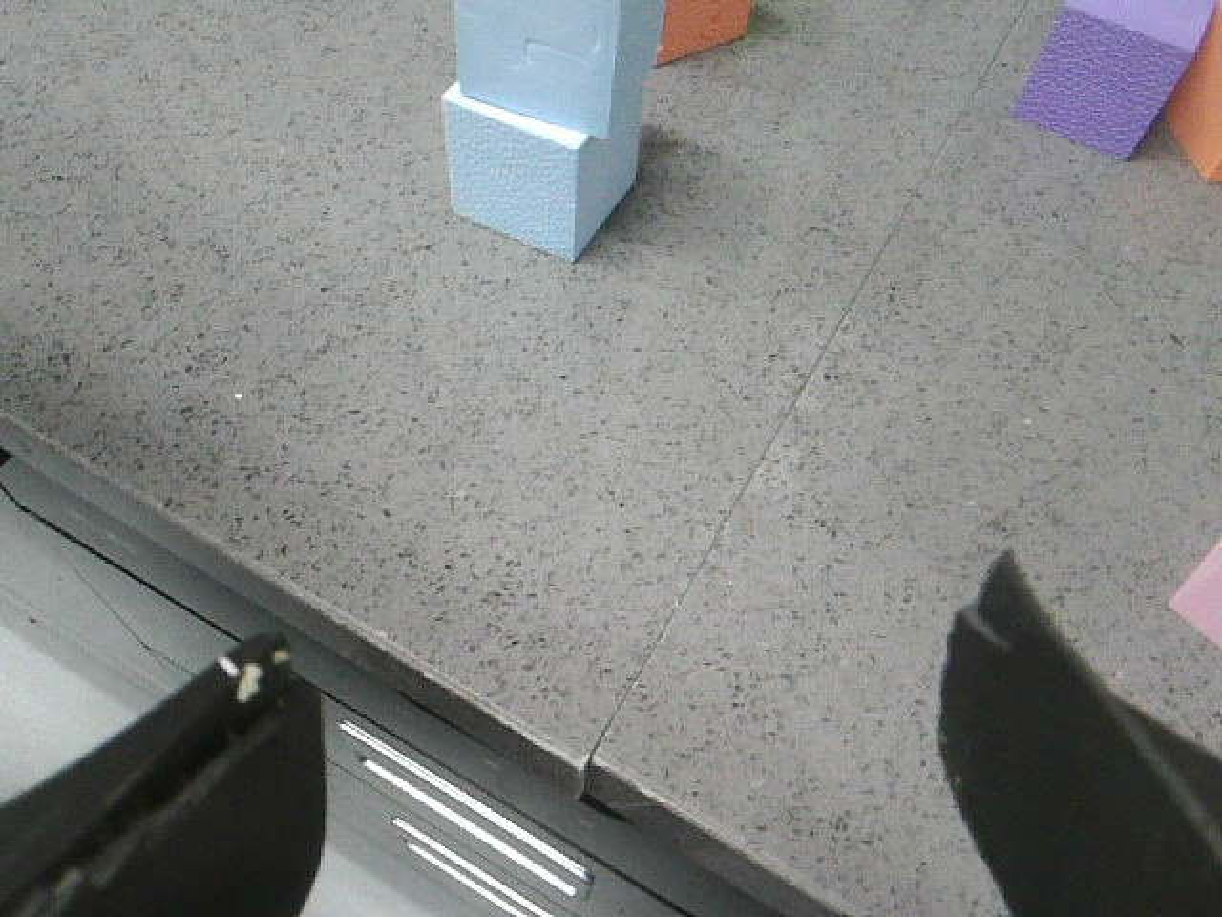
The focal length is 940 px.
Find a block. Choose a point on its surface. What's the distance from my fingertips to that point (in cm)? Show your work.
Where the fingertips would meet: at (629, 694), depth ≈ 11.7 cm
Block: at (541, 182), depth ≈ 37.0 cm
Ahead = object depth − fingertip depth = 37.0 − 11.7 = 25.3 cm
Right of the fingertips ≈ -2.8 cm
Down from the fingertips ≈ -13.2 cm
Straight-line distance = √(ahead² + right² + down²) = √(25.3² + (-2.8)² + (-13.2)²) = 28.7 cm
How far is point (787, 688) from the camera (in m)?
0.30
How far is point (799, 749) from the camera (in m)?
0.29
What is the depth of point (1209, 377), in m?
0.38
